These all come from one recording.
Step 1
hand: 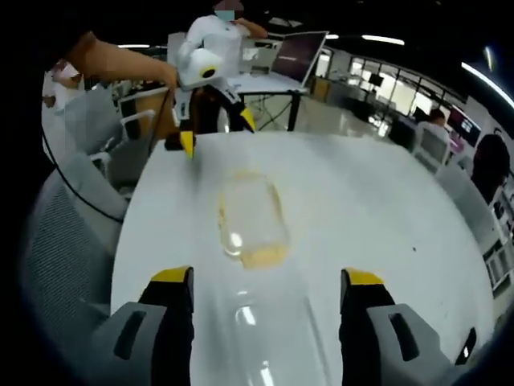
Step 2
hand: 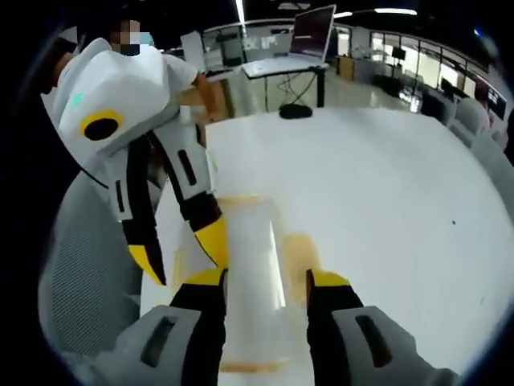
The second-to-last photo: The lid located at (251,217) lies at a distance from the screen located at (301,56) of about 58.0 centimeters.
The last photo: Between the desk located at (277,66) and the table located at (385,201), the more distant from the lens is the desk.
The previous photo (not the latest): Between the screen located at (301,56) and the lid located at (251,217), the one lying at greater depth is the screen.
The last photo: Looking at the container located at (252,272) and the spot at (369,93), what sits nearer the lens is the container located at (252,272).
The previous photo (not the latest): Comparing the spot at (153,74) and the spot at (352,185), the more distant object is the spot at (352,185).
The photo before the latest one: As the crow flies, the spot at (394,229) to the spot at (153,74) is 60.2 centimeters.
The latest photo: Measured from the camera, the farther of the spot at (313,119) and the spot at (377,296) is the spot at (313,119).
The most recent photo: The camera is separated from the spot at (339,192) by 25.9 centimeters.
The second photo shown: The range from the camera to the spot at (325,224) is 22.7 centimeters.
